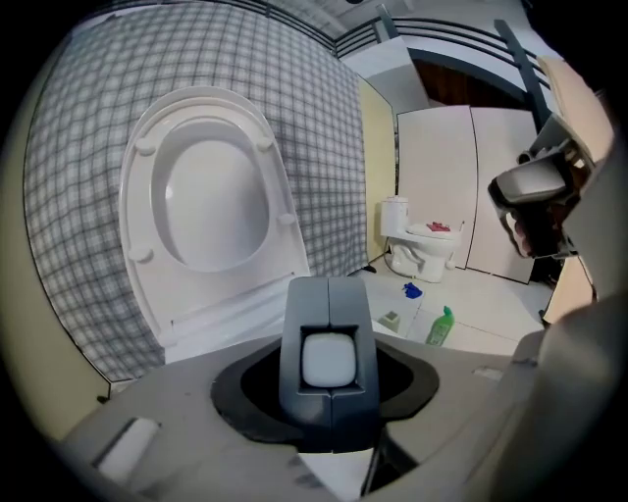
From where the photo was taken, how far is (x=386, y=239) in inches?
51.85

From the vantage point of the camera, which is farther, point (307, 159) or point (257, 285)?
point (307, 159)

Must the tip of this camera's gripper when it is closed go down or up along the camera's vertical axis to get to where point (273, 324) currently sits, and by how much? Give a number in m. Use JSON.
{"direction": "down", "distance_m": 0.087}

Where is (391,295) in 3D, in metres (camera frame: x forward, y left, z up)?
(0.936, -0.508, -0.289)

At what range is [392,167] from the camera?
1.350m

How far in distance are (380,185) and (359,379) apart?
146.4 centimetres

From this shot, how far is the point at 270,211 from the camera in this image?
30.1 centimetres

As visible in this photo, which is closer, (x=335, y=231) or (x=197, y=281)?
(x=197, y=281)

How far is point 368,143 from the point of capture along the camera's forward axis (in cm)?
99.4

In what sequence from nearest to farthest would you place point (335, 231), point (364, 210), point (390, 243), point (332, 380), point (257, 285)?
point (332, 380), point (257, 285), point (335, 231), point (364, 210), point (390, 243)

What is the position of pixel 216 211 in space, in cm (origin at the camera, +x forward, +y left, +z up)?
(27.6, 21.7, 9.2)

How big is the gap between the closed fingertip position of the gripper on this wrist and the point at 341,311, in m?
0.033

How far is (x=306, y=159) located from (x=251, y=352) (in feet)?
2.501

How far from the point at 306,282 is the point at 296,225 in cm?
27.3

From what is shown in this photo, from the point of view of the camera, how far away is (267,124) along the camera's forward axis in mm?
296

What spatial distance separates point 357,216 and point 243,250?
906mm

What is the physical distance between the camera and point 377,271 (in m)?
1.264

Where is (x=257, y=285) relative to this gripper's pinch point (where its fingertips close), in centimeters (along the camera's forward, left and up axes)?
(19.8, 13.8, -1.7)

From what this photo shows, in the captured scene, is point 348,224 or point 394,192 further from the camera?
point 394,192

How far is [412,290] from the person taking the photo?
94.0cm

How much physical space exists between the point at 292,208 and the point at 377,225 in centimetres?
116.5

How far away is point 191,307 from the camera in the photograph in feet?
0.716

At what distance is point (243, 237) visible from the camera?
12.58 inches

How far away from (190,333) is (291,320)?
26.5 centimetres

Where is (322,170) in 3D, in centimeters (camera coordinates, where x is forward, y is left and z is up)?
(72.3, -2.8, 44.5)

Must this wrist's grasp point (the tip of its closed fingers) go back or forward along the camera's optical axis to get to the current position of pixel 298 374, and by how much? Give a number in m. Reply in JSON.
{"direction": "back", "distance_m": 0.047}

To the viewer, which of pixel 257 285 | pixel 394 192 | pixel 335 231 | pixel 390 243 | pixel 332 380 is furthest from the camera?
pixel 394 192
